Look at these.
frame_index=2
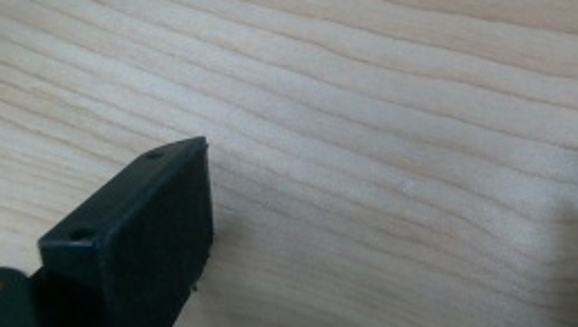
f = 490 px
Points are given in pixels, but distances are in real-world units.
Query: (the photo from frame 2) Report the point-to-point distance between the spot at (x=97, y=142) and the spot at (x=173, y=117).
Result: 0.018 meters
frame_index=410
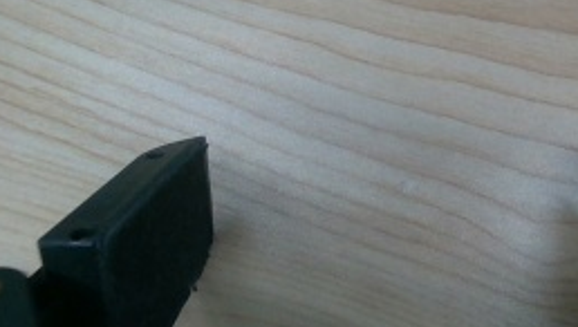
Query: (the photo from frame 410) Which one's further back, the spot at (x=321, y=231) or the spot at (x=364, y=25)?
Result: The spot at (x=364, y=25)
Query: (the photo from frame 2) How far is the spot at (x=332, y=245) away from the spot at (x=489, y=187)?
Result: 0.037 meters
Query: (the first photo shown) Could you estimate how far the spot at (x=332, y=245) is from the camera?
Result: 0.102 meters
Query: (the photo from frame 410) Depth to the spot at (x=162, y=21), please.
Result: 0.134 meters
